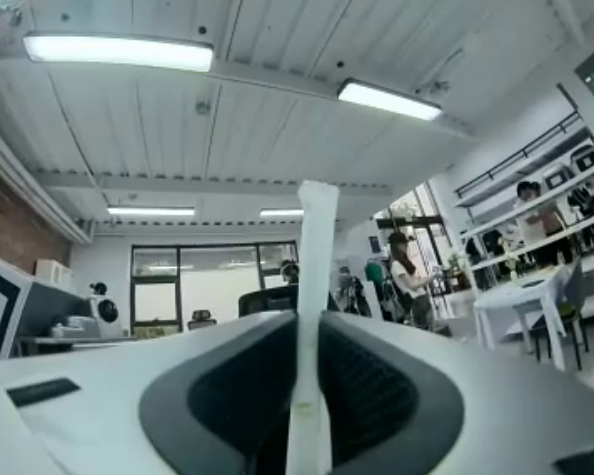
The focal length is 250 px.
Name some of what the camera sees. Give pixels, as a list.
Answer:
- straw (311,325)

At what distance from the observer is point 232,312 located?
4619 mm

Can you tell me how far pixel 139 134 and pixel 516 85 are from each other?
4200mm

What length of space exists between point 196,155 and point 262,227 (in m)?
2.698

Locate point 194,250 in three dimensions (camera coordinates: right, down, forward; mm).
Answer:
(-1913, 289, 4637)

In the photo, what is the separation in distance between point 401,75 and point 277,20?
1208 millimetres

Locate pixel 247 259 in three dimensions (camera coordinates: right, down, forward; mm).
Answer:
(-959, 435, 4975)

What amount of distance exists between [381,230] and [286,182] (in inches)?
113.83

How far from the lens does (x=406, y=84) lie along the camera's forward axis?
1.897 metres

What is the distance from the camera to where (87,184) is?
245.8 cm

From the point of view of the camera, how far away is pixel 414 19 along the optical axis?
4.087 feet

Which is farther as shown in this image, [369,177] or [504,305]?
[369,177]

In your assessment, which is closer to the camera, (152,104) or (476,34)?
(476,34)

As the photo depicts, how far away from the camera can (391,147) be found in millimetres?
2940

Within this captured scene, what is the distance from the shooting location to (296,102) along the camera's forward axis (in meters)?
1.968

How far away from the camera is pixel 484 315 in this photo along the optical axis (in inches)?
61.51

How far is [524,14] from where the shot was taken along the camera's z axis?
42.61 inches

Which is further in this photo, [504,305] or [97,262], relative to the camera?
[97,262]
